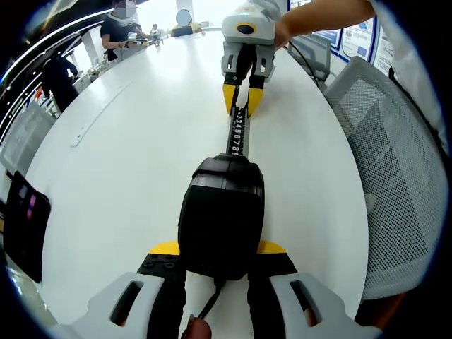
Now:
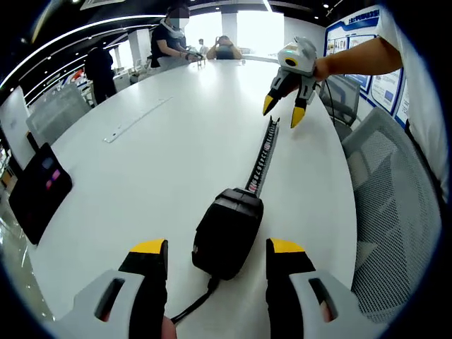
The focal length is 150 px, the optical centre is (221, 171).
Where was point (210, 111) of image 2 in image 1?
[174, 83]
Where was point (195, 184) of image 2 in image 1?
[170, 164]
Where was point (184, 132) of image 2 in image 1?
[148, 111]
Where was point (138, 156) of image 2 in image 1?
[103, 150]
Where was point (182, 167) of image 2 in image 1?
[152, 149]
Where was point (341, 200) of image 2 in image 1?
[337, 153]
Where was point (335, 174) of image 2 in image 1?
[325, 127]
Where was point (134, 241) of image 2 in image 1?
[119, 250]
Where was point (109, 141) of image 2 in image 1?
[74, 145]
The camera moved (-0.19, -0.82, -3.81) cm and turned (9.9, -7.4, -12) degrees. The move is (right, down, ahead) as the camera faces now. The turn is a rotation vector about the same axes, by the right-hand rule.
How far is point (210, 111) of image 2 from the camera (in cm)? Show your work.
In image 1: (174, 83)
Lens distortion: too large to triangulate
Depth ≈ 40.7 cm
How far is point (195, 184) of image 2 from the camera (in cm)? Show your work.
In image 1: (170, 164)
Lens distortion: small
With the camera's turn undone = (170, 164) rotated by (-9.9, 7.4, 12) degrees = (190, 181)
Shift in x = 190 - 195 = -5 px, too small to triangulate
Depth ≈ 23.6 cm
